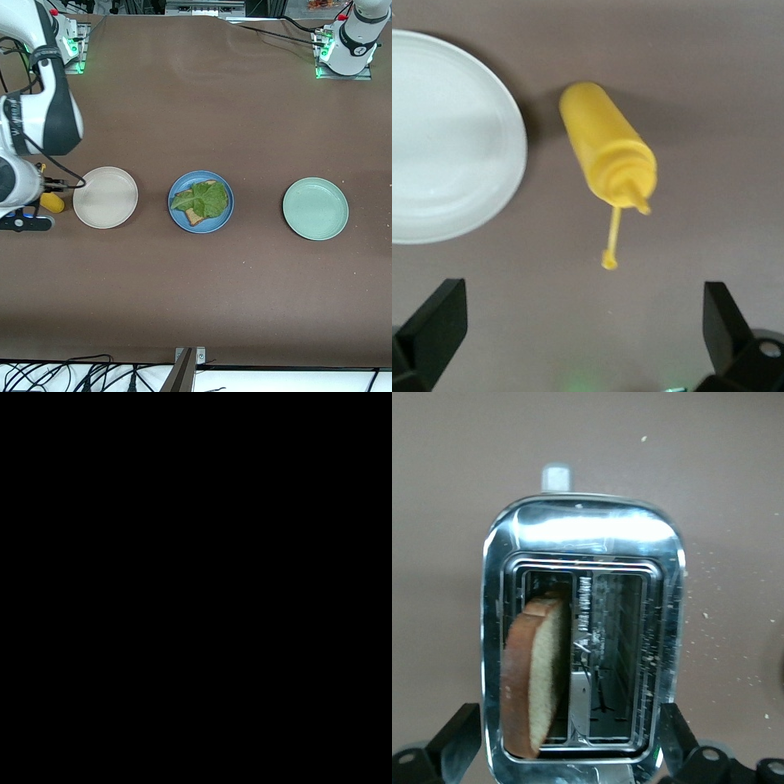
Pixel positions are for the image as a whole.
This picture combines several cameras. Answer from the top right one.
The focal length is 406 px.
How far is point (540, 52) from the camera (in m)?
0.359
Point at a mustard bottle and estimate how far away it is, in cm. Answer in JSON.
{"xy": [606, 145], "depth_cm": 26.6}
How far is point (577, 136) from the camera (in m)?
0.306
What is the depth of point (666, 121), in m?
0.420
